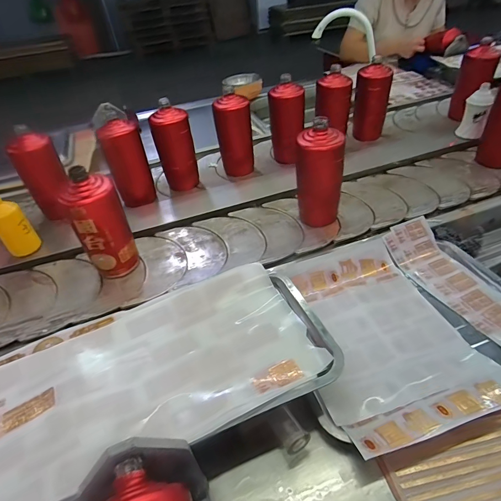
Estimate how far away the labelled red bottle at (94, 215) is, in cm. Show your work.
Opposite edges: (74, 165), (121, 277)
True span ~ 19.9 cm
Apparent span = sqrt((121 - 74)**2 + (277 - 165)**2) = 121 px
Focal length ~ 350 px
Depth = focal length * true span / apparent span = 350 * 19.9 / 121 = 57.6 cm
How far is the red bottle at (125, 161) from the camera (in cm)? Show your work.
Opposite edges: (108, 102), (139, 206)
True span ~ 23.4 cm
Apparent span = sqrt((139 - 108)**2 + (206 - 102)**2) = 109 px
Depth = focal length * true span / apparent span = 350 * 23.4 / 109 = 75.1 cm
